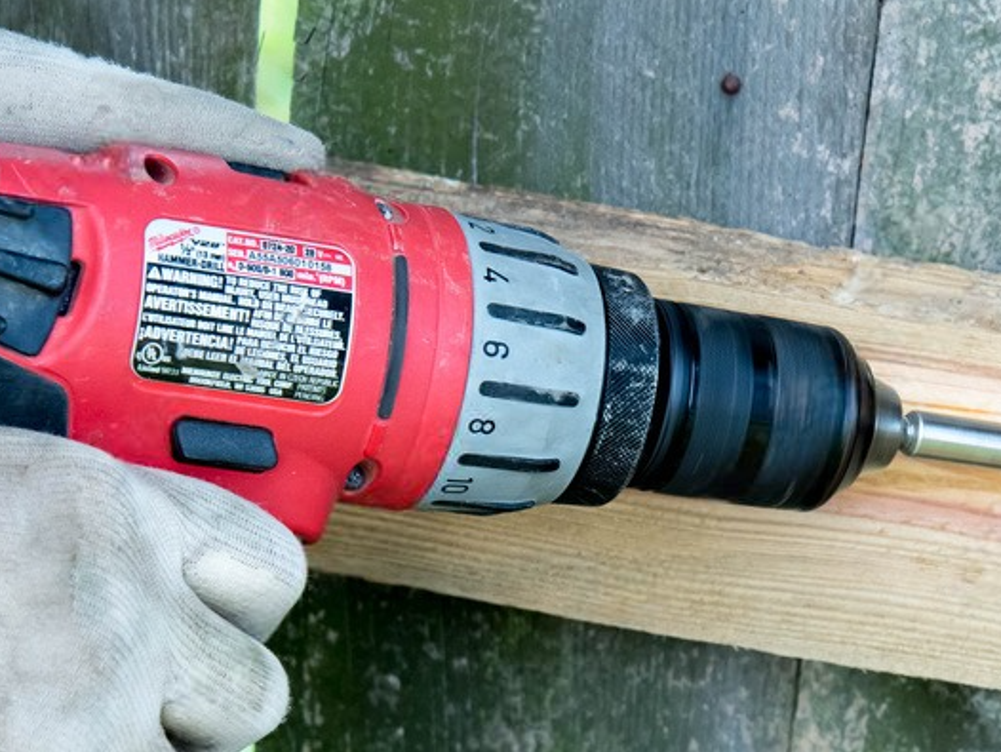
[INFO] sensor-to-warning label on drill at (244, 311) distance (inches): 19
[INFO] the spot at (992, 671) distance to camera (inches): 22
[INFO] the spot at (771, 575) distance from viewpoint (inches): 22
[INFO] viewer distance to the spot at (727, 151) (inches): 22
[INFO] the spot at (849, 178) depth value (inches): 22
